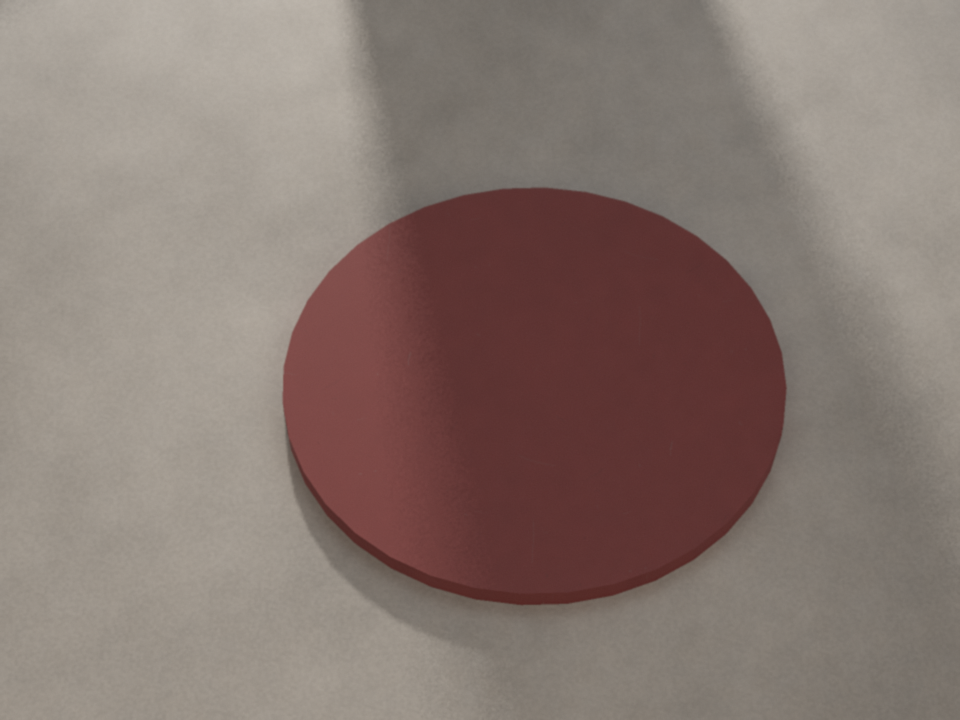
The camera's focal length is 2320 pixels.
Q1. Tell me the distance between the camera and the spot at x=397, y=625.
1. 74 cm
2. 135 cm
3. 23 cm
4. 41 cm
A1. 4.

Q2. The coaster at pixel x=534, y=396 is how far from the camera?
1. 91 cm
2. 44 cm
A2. 2.

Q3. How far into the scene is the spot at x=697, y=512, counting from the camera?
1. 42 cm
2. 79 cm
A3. 1.

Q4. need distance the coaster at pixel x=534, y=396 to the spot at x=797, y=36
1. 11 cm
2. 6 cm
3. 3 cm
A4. 1.

